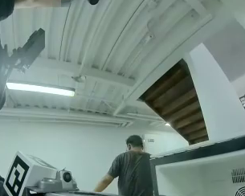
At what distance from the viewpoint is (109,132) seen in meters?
3.614

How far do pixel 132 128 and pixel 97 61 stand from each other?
250.3 centimetres

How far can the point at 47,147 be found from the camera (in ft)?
9.412

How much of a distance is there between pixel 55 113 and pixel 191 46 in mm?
3175

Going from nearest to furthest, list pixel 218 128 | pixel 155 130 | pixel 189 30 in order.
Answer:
pixel 218 128 → pixel 189 30 → pixel 155 130

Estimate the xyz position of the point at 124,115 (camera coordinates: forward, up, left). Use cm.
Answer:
(326.3, -44.9, -3.4)

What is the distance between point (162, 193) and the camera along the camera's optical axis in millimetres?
249

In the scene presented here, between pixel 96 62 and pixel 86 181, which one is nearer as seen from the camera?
pixel 96 62

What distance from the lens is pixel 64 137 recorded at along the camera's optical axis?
3.128 meters

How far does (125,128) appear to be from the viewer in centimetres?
385.1

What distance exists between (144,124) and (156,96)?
1.766 meters

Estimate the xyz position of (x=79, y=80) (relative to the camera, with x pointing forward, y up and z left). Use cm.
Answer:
(196.7, 27.5, 64.7)

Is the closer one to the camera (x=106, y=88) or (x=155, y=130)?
(x=106, y=88)

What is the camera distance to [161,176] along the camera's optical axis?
27.5cm

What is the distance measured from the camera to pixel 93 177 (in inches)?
109.63

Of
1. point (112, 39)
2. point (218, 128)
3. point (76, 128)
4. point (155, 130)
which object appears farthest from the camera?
point (155, 130)

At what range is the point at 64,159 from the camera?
111.75 inches

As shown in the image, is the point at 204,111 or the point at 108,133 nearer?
the point at 204,111

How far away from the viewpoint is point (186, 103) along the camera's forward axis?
2379 millimetres

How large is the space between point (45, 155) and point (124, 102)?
2.390 m

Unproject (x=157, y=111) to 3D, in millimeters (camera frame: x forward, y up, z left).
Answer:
(2859, -297, -840)

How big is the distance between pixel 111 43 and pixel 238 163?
6.694 ft

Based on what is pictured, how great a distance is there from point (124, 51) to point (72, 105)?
196.1 centimetres
